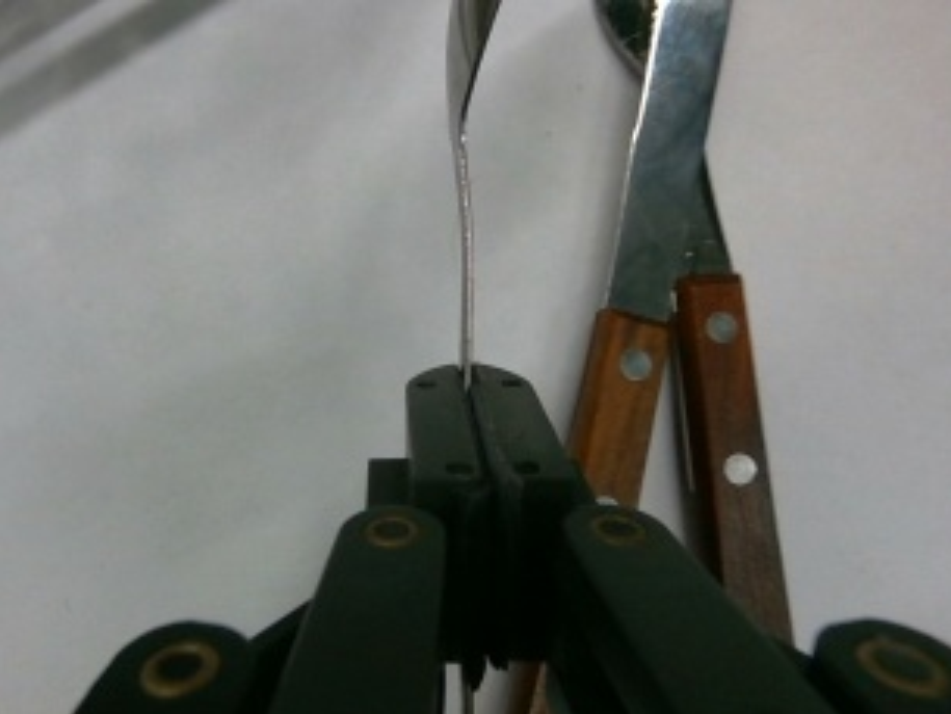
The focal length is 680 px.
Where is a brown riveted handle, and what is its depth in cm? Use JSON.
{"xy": [728, 447], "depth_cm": 12.6}
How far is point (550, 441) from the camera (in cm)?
8.6
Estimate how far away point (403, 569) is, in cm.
6.5
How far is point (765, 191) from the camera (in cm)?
13.8
